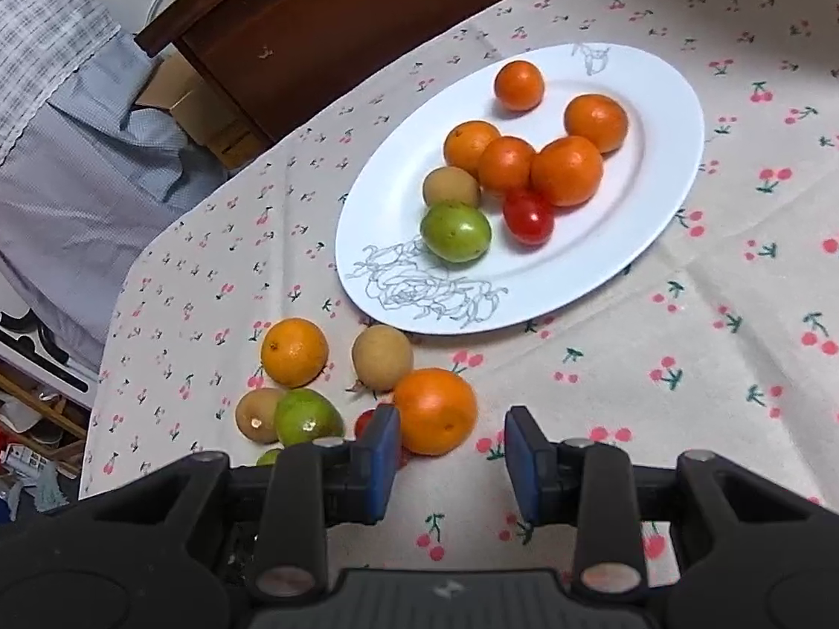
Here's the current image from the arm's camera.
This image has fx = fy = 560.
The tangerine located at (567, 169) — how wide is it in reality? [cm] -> 3 centimeters
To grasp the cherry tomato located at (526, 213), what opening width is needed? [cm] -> 2 centimeters
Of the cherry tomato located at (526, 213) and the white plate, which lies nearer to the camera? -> The cherry tomato
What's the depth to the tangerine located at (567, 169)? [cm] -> 23 centimeters
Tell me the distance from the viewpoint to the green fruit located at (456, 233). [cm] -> 25 centimeters
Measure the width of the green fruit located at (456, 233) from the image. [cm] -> 3 centimeters
